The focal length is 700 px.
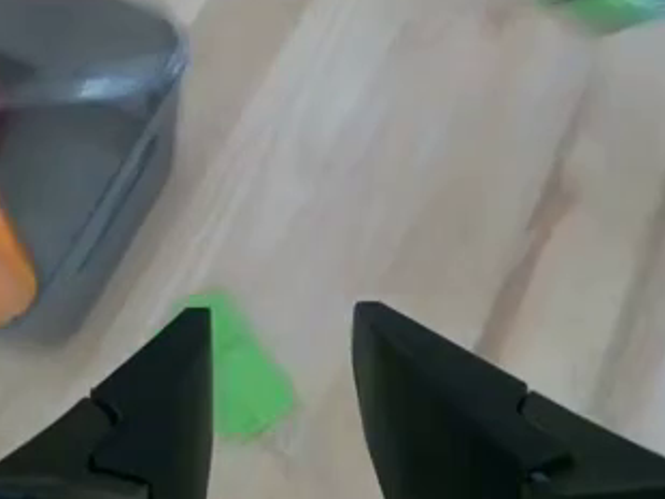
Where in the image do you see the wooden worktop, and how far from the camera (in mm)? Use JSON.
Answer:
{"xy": [489, 201], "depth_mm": 324}

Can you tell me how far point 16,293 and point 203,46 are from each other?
148 millimetres

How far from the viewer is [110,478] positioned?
0.06 metres

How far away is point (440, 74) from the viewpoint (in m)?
0.34

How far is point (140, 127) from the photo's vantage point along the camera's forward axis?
31.4 centimetres

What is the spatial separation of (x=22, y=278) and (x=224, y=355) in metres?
0.09

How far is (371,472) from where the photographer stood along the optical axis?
0.924 feet

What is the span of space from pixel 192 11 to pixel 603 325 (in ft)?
0.77

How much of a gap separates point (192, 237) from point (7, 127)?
10.4 cm

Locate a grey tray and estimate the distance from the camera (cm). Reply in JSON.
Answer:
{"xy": [65, 233], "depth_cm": 29.5}

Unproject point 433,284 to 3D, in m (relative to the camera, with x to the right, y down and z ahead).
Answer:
(0.041, 0.015, 0.309)

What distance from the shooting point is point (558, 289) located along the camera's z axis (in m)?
0.32

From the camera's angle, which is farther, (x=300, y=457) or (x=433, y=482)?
(x=300, y=457)

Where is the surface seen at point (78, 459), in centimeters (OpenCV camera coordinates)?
(-2.2, 1.9, 5.9)

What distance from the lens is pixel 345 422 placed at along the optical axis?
0.939 ft

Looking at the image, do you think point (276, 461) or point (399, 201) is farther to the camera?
point (399, 201)

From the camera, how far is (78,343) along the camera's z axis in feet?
0.92

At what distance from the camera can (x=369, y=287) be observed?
305mm
